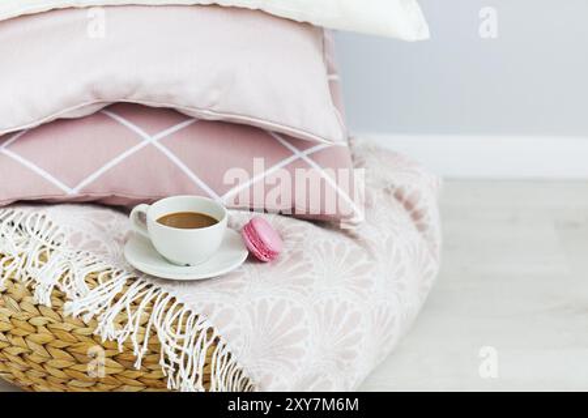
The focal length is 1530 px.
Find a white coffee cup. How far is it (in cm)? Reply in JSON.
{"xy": [182, 237], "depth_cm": 177.3}
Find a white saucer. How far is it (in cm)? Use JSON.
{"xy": [186, 273], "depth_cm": 178.0}
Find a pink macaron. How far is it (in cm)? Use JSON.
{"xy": [261, 239], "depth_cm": 182.6}
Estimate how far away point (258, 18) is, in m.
1.89
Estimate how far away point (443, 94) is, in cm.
241.9
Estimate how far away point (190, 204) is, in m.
1.84
